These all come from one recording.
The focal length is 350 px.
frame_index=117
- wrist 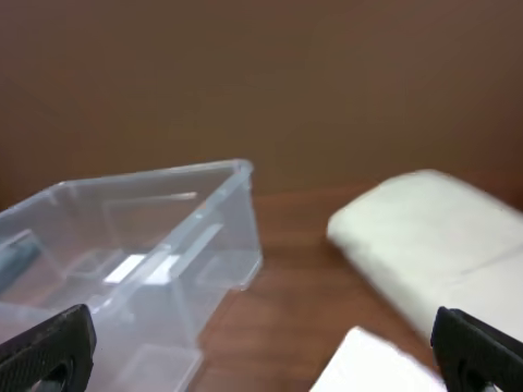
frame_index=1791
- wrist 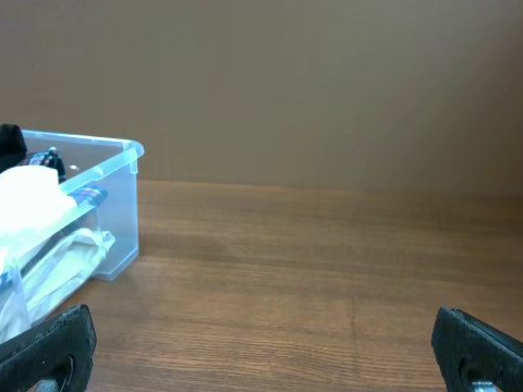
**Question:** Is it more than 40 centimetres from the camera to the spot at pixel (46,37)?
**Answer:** yes

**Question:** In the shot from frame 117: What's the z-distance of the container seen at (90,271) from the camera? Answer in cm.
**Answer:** 57.5

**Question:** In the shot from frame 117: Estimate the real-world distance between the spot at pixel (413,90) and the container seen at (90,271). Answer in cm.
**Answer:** 57.6

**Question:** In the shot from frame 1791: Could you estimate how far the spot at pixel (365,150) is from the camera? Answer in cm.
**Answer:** 59.3

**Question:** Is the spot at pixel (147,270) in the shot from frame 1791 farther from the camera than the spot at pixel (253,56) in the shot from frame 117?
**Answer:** no

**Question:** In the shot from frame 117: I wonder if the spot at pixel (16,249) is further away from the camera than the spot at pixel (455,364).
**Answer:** yes

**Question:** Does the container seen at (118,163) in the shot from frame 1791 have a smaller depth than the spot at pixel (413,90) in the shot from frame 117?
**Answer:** yes

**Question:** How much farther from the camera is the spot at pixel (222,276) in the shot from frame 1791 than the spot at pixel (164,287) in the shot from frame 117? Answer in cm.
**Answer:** 10.9

